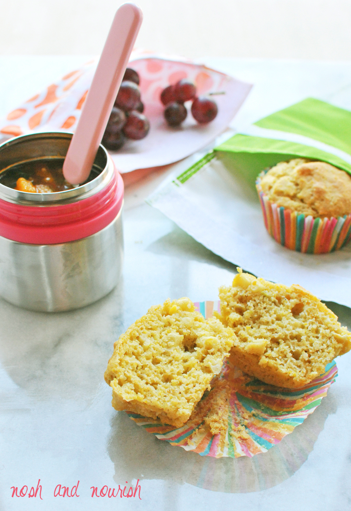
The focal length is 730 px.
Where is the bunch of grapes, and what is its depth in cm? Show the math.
Location: (126, 114)
Edge pixels: (116, 150), (136, 71)
Apparent size = √((136 − 116)² + (150 − 71)²) = 81 px
Actual size ≈ 6.1 cm
Distance from the camera = focal length × actual size ÷ apparent size = 730 × 6.1 ÷ 81 = 55.0 cm
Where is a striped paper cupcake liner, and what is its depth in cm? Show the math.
Location: (241, 412)
Edge pixels: (146, 430), (333, 381)
Apparent size = √((333 − 146)² + (430 − 381)²) = 193 px
Actual size ≈ 10.0 cm
Distance from the camera = focal length × actual size ÷ apparent size = 730 × 10.0 ÷ 193 = 37.8 cm
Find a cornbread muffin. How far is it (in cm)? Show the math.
Location: (167, 361)
Edge pixels: (120, 409), (209, 318)
Apparent size = √((209 − 120)² + (409 − 318)²) = 127 px
Actual size ≈ 6.6 cm
Distance from the camera = focal length × actual size ÷ apparent size = 730 × 6.6 ÷ 127 = 37.9 cm
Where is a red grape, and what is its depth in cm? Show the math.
Location: (127, 96)
Edge pixels: (123, 109), (132, 81)
Apparent size = √((132 − 123)² + (109 − 81)²) = 29 px
Actual size ≈ 2.2 cm
Distance from the camera = focal length × actual size ÷ apparent size = 730 × 2.2 ÷ 29 = 55.4 cm
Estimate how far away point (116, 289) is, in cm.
45.9
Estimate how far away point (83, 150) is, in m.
0.412
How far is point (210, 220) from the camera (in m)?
0.510
